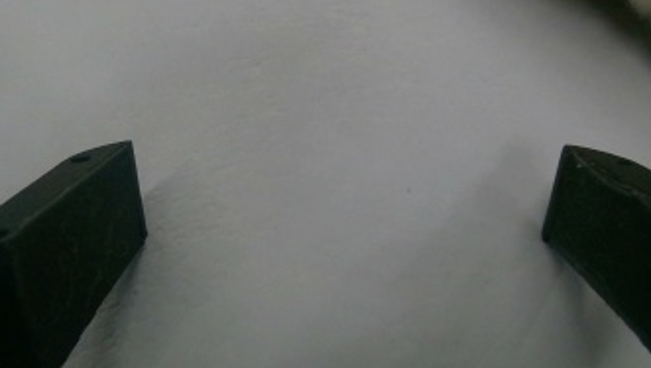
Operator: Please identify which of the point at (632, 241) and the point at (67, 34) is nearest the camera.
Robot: the point at (632, 241)
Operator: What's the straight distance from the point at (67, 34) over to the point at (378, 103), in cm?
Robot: ~9.0 centimetres
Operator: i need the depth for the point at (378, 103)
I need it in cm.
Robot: ~11.3 centimetres
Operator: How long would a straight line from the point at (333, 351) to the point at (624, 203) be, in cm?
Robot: ~5.9 centimetres
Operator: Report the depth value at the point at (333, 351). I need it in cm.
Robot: ~8.9 centimetres
